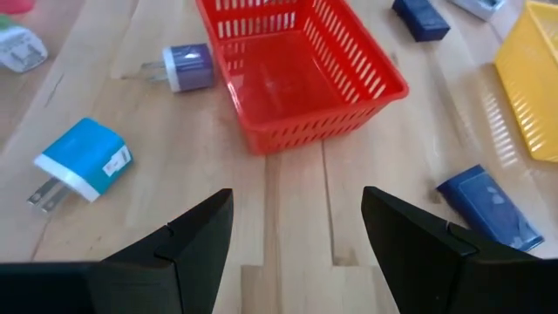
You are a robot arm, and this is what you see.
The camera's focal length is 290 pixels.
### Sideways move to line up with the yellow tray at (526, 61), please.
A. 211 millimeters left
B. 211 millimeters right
B.

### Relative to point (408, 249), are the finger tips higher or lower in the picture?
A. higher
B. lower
A.

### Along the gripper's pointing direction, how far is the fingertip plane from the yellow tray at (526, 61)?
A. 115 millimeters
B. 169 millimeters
B.

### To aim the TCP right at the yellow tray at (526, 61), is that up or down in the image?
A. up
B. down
A.

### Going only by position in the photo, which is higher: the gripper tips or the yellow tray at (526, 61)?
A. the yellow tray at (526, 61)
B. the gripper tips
A.

